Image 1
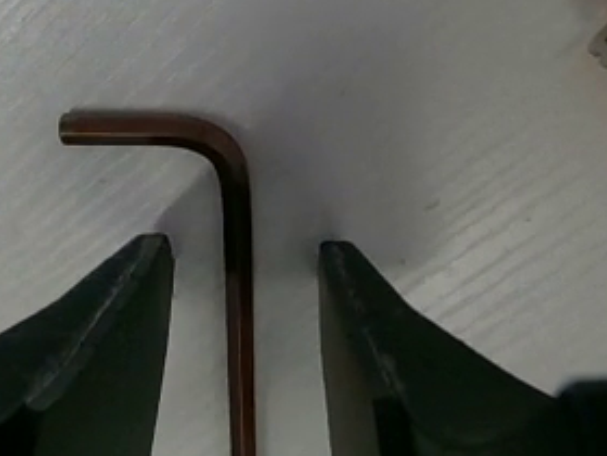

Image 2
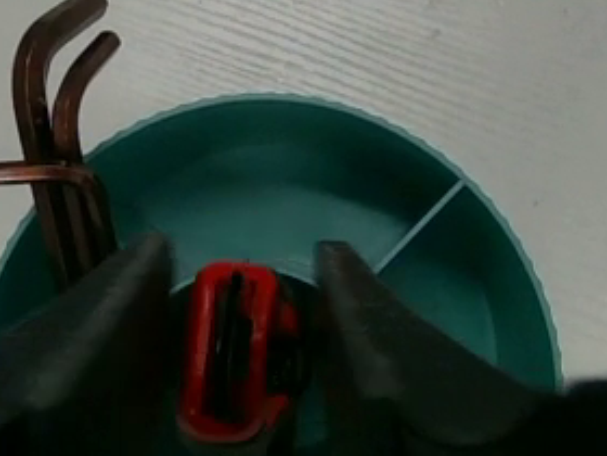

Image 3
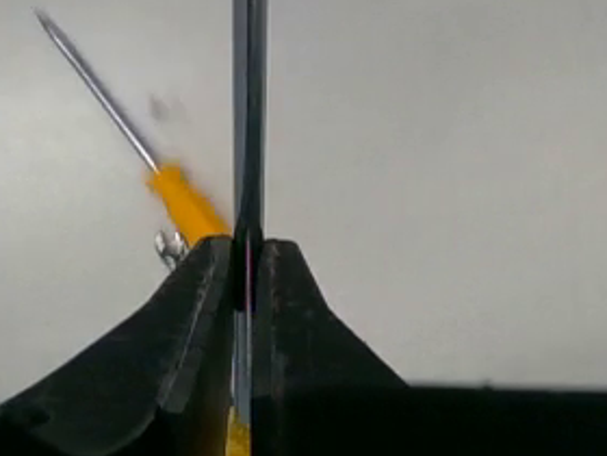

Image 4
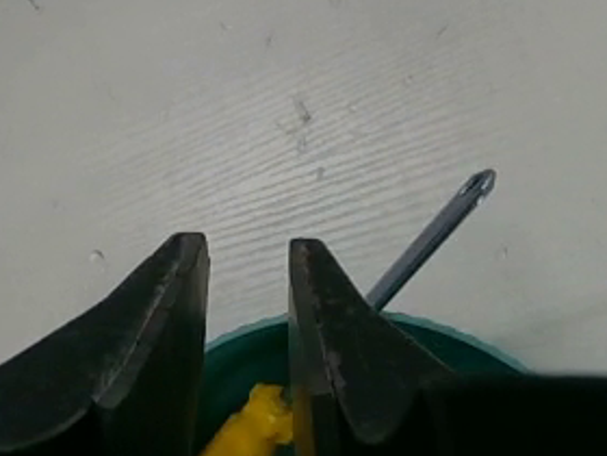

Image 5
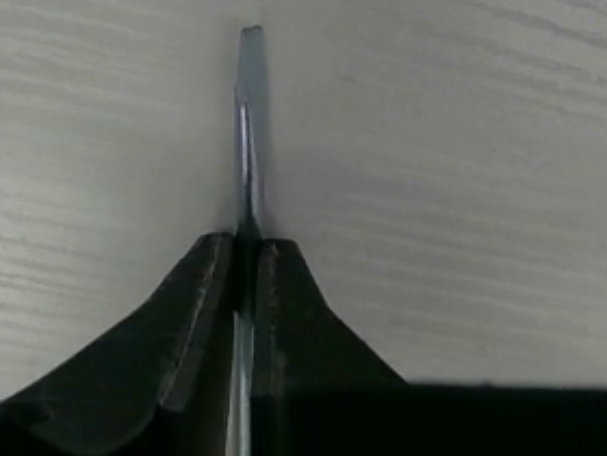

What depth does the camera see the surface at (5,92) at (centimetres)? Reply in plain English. I'd estimate 13.3 cm.
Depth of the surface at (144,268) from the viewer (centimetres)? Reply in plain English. Roughly 14.7 cm from the viewpoint.
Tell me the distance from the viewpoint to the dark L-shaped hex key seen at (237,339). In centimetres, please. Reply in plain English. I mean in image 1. 15.6 cm, roughly.
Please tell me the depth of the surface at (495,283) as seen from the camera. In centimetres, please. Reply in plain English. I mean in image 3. Its depth is about 39.4 cm.
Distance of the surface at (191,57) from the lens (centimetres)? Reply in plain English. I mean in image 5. 13.3 cm from the camera.
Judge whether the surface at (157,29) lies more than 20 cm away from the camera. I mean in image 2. yes
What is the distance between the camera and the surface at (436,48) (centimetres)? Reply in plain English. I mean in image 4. 31.0 cm from the camera.
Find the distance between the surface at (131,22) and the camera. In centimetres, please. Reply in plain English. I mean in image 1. 13.0 cm or so.
